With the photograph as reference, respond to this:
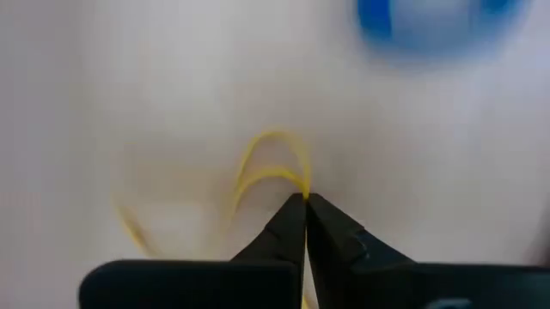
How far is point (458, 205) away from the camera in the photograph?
0.116 meters

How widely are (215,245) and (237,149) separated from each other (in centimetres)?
4.2

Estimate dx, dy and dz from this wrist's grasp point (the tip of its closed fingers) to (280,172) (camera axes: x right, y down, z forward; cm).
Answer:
(-0.9, -1.3, 0.2)

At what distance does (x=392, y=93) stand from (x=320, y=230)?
0.061 metres

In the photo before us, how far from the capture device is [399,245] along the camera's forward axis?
0.119 metres

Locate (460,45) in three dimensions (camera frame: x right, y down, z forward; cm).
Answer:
(6.8, -4.2, 10.3)

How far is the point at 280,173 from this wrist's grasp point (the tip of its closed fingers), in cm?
1.5

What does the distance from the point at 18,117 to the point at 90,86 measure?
3.1cm

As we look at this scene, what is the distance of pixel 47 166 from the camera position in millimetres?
109

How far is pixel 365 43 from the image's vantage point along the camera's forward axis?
10.2 cm

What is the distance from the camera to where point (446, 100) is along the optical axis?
10.7 centimetres

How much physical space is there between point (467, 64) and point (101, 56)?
0.137m

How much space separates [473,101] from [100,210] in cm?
15.6

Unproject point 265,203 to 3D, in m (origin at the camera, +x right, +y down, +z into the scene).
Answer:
(-0.005, 0.019, 0.114)

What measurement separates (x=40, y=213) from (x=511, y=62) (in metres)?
0.196

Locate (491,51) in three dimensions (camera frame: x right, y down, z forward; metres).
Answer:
(0.081, -0.040, 0.104)

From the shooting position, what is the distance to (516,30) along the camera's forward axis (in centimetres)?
10.2

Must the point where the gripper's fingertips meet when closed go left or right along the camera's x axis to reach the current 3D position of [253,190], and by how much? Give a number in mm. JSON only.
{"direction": "left", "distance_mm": 20}

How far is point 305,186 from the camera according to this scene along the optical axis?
4.44 inches

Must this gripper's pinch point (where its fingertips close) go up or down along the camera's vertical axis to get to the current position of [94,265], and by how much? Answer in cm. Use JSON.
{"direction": "down", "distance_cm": 2.8}

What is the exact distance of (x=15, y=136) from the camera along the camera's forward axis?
107mm

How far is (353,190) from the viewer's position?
4.47 inches
